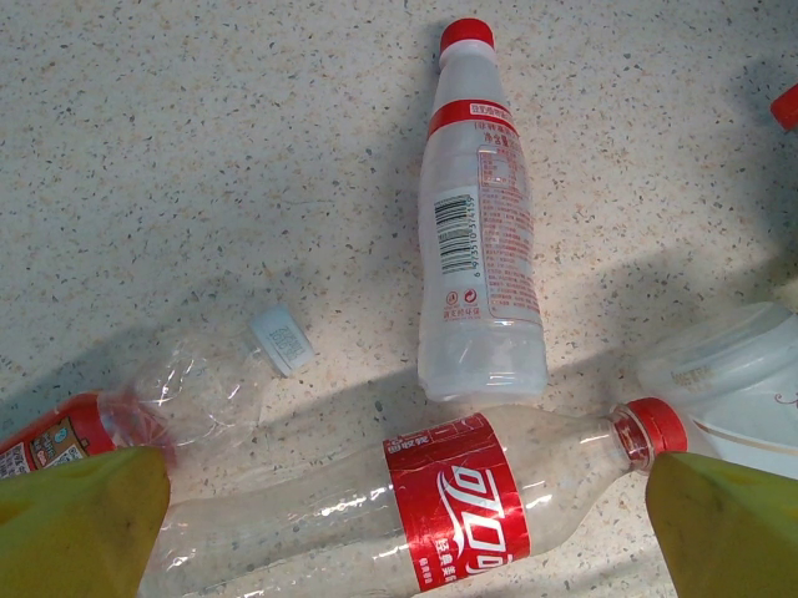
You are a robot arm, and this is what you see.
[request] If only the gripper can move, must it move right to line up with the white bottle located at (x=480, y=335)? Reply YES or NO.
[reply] YES
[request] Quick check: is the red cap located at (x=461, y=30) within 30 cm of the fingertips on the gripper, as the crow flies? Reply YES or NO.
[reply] YES
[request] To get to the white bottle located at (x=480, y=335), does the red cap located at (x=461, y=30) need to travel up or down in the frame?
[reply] down
